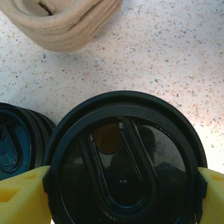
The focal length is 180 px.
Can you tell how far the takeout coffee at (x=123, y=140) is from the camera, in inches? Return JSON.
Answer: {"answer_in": 3.5}
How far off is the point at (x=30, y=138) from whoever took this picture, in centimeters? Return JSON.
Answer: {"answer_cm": 15.1}
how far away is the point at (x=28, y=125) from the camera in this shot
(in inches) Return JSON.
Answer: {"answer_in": 6.1}
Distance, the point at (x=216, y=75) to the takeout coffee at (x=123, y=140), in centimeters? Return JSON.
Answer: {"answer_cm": 17.0}
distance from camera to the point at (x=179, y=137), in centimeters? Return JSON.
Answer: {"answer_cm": 8.4}
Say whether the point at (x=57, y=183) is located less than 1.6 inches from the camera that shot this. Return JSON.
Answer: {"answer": false}
